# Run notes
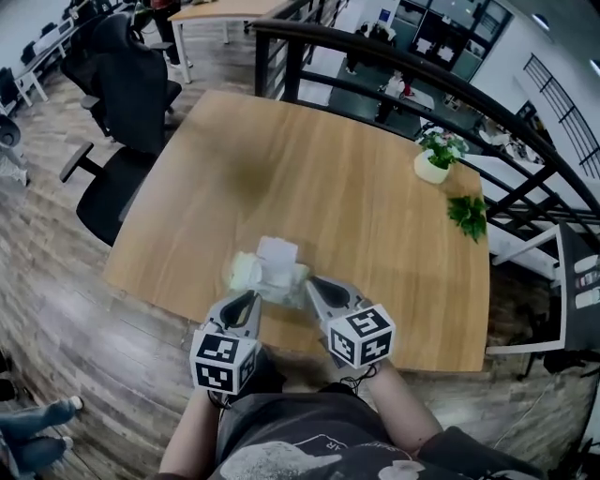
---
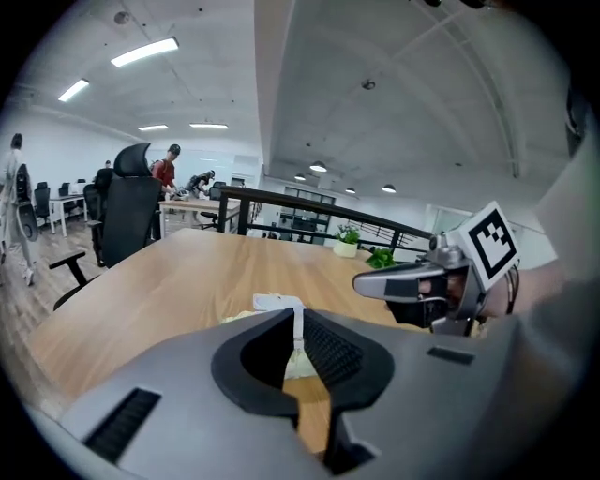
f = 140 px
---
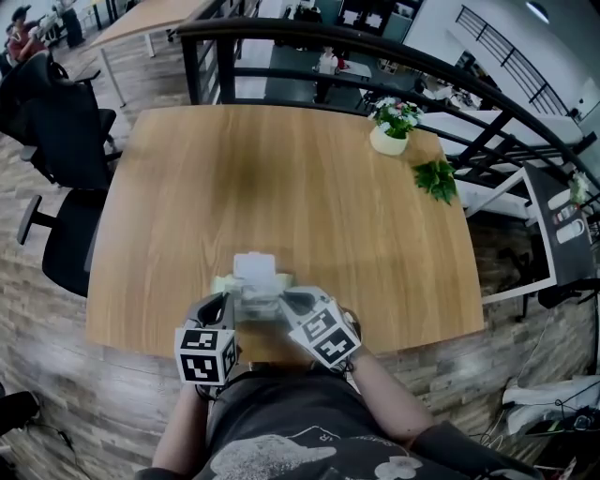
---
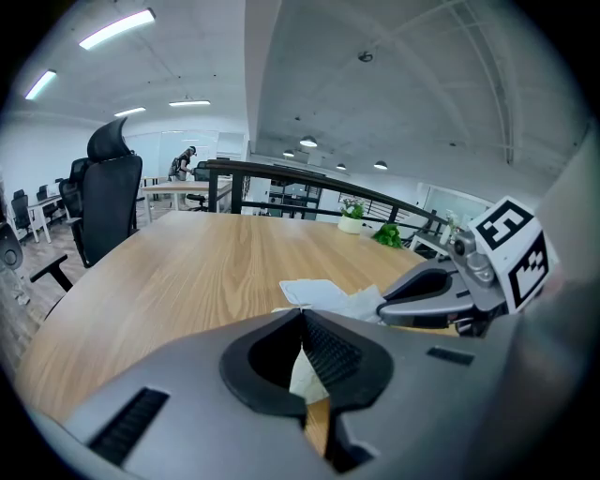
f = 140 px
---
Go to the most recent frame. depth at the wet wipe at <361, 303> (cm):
16.2
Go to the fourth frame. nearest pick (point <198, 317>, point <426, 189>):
point <198, 317>
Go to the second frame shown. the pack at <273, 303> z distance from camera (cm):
24.3
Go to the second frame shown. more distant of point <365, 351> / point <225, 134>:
point <225, 134>
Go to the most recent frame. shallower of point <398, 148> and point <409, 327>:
point <409, 327>
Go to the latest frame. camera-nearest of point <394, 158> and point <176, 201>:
point <176, 201>
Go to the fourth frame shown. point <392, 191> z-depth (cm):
511.5
